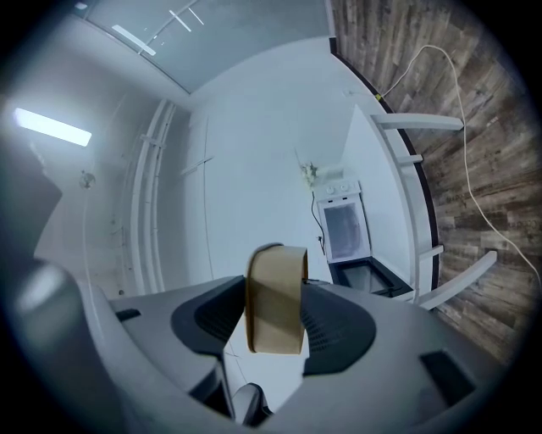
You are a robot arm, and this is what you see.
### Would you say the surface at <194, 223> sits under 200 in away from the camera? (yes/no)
Yes.

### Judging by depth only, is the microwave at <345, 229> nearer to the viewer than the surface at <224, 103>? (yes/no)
Yes.

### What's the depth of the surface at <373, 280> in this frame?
41.3 cm.

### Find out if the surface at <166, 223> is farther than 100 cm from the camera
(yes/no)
Yes.

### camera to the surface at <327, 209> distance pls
71.9 cm.

